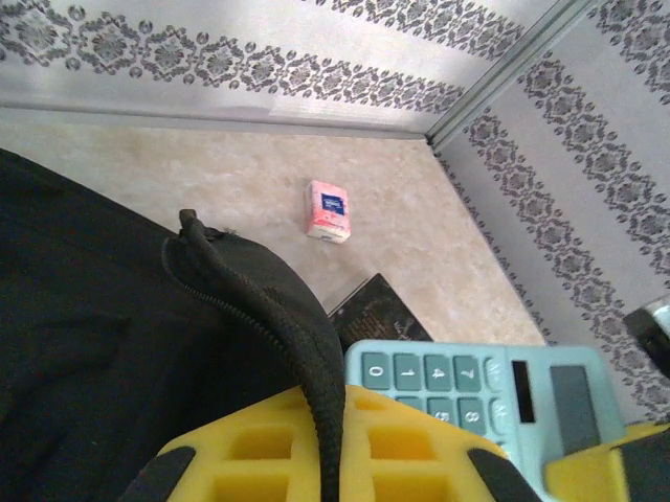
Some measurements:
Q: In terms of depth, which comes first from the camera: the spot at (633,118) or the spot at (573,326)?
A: spot at (633,118)
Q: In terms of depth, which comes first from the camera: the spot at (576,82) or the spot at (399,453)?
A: spot at (399,453)
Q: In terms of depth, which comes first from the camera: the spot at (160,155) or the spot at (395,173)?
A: spot at (160,155)
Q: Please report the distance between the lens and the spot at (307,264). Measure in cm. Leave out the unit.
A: 49.6
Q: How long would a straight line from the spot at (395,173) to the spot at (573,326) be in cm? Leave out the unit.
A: 42.3
